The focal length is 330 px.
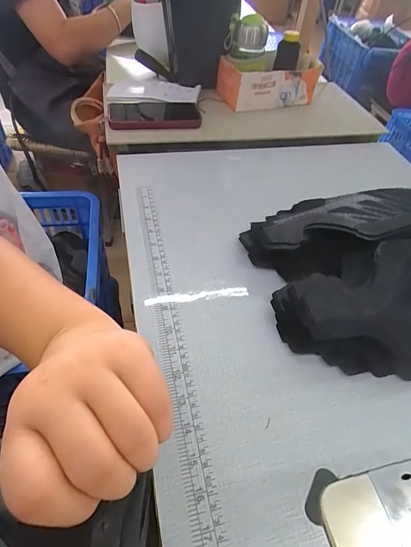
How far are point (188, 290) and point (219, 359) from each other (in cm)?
9.4

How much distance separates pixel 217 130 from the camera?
23.46 inches

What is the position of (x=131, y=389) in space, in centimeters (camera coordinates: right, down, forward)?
(-3.5, 5.5, 15.6)

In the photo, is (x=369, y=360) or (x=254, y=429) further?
(x=369, y=360)

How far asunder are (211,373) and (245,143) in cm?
43.6

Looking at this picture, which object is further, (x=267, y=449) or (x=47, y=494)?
(x=267, y=449)

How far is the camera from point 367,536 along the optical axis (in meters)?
0.260

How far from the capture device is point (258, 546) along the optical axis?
0.826 feet

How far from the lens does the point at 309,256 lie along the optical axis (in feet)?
1.343

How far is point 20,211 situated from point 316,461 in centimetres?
54.8

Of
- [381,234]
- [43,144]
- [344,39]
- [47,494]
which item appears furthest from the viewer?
[344,39]

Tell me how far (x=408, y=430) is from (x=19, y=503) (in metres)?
0.329

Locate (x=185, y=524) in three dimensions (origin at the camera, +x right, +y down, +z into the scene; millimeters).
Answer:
(-16, 195, 256)

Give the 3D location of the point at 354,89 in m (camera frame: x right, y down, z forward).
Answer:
(0.747, -0.924, 1.651)

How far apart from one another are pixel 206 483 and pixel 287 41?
2.377 ft

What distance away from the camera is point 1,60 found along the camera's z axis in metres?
0.819

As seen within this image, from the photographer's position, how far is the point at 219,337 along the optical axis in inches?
14.18

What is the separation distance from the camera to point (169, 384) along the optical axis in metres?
0.324

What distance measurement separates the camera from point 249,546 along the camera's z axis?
0.251 metres

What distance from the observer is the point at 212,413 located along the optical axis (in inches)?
12.25

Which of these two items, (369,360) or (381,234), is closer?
(369,360)

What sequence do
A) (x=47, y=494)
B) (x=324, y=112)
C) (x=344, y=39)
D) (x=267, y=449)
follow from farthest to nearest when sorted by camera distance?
(x=344, y=39) > (x=324, y=112) > (x=267, y=449) > (x=47, y=494)

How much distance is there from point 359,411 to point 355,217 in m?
0.222
